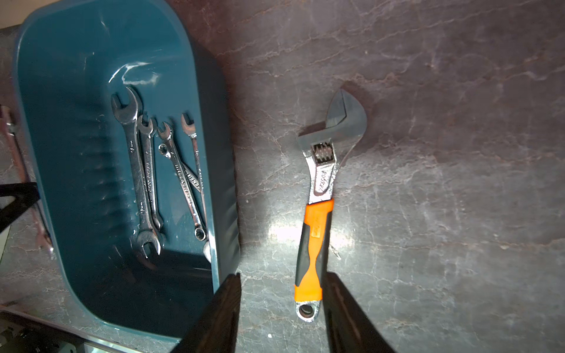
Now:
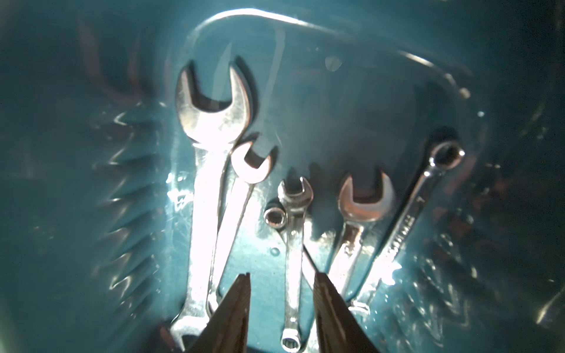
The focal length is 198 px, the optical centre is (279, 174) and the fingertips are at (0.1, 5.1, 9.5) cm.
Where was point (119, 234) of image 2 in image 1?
[99, 181]
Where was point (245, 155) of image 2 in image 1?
[141, 122]
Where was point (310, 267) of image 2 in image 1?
[190, 172]
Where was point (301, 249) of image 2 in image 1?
[180, 162]
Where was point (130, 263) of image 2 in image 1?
[108, 197]
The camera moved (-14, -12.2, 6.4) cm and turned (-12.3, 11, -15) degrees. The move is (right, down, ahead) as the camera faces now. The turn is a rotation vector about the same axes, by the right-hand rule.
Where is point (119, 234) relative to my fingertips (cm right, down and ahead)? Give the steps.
In image 1: (99, 181)
Lens distortion: small
Without the rotation = (99, 181) rotated by (12.3, -11, 15) degrees = (14, 67)
Shift in y = 67 - 234 = -167 px
Pixels from centre = 67 - 174 = -107 px
Depth = (focal length × move down - pixels from centre × move ahead) / shift = (198 × (-12.2) - (-107) × 6.4) / (-167) = (-2415.6 - (-684.8)) / (-167) = -1730.8 / (-167) = 10.4 cm
Right of the camera ≈ -8.4 cm
Down from the camera ≈ 3.0 cm
Offset = (right, down, depth) - fingertips = (-8.4, 3.0, 10.4) - (0.1, 5.1, 9.5) = (-8.5, -2.1, 0.9) cm
Would closing now pinch that exact spot? no
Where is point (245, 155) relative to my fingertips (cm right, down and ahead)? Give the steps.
In image 1: (141, 122)
Lens distortion: small
Without the rotation = (141, 122) rotated by (12.3, -11, 15) degrees = (84, 6)
Shift in x = 84 - 245 = -161 px
Pixels from centre = 84 - 279 = -195 px
Depth = (focal length × move right - pixels from centre × move ahead) / shift = (198 × (-14) - (-195) × 6.4) / (-161) = (-2772 - (-1248)) / (-161) = -1524 / (-161) = 9.5 cm
Right of the camera = (x - centre x) × depth / focal length = (245 - 279) × 9.5 / 198 = -1.6 cm
Down from the camera = (y - centre y) × depth / focal length = (155 - 174) × 9.5 / 198 = -0.9 cm
Offset = (right, down, depth) - fingertips = (-1.6, -0.9, 9.5) - (0.1, 5.1, 9.5) = (-1.7, -6.0, 0.0) cm
Would closing now pinch that exact spot? no
